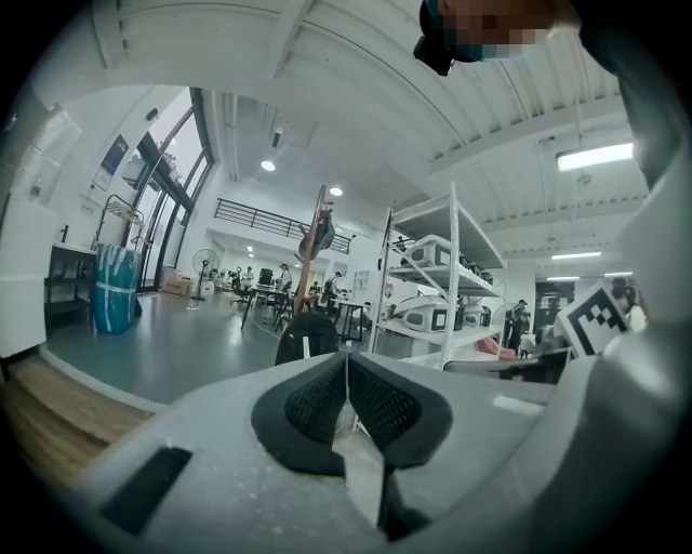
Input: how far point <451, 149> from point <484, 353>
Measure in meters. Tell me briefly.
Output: About 2.8 metres.
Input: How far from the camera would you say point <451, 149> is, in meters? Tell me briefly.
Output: 1.4 metres, roughly.
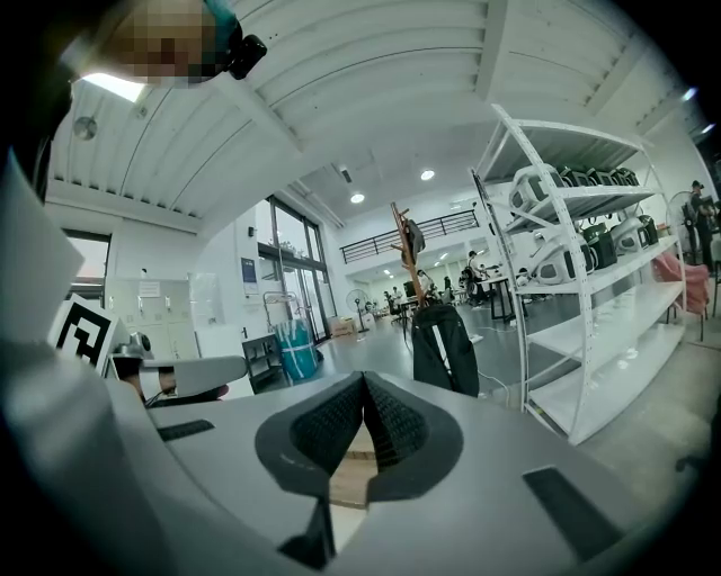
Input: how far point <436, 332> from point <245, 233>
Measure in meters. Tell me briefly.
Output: About 3.5 metres.
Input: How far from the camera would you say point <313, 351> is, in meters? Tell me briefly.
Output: 2.6 metres, roughly.
